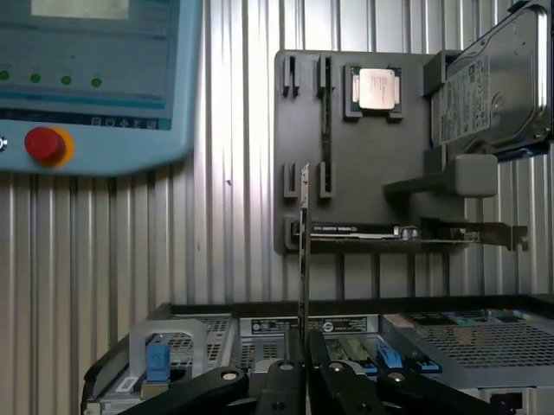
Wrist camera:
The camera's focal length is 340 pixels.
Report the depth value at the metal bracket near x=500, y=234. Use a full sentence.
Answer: From where the picture was taken, the metal bracket near x=500, y=234 is about 26.1 cm away.
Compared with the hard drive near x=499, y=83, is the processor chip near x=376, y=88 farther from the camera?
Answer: yep
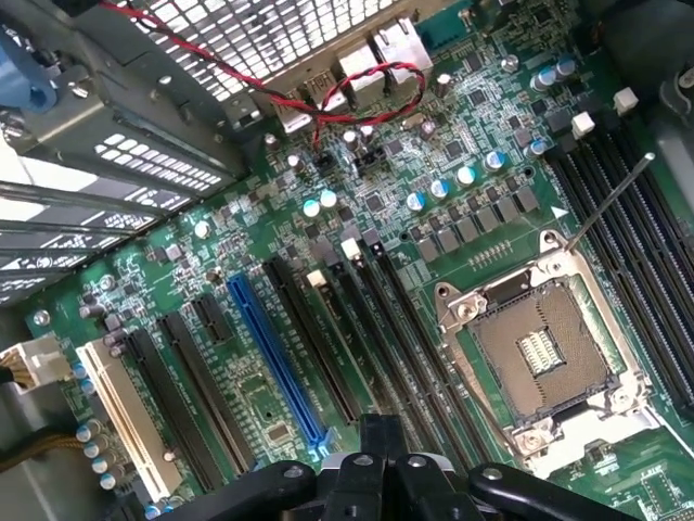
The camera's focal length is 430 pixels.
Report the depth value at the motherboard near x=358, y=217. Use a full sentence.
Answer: From where the picture was taken, the motherboard near x=358, y=217 is about 21.2 cm away.
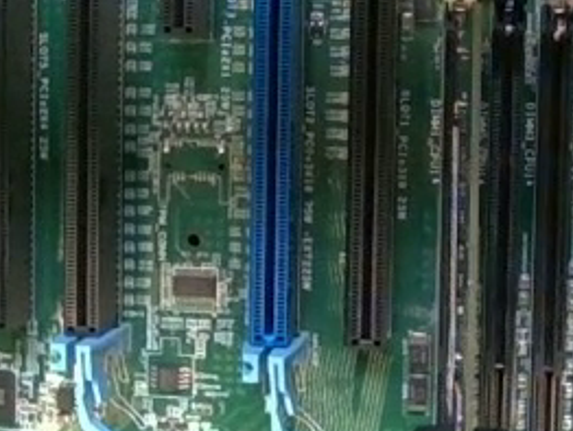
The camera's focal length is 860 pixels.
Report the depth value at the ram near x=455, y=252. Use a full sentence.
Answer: From where the picture was taken, the ram near x=455, y=252 is about 18.5 cm away.
